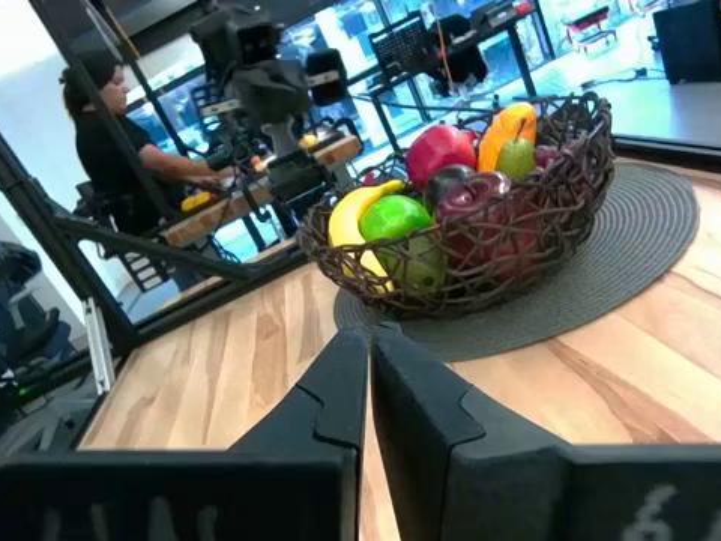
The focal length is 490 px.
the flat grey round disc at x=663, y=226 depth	17.1 inches.
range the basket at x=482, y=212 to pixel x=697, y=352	6.3 inches.
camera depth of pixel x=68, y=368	31.5 inches.
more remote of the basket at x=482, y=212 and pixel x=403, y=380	The basket at x=482, y=212.
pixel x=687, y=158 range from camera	20.3 inches.
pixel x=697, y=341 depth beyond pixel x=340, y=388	9.3 inches.
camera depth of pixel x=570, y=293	16.0 inches.
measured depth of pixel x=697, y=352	12.0 inches.
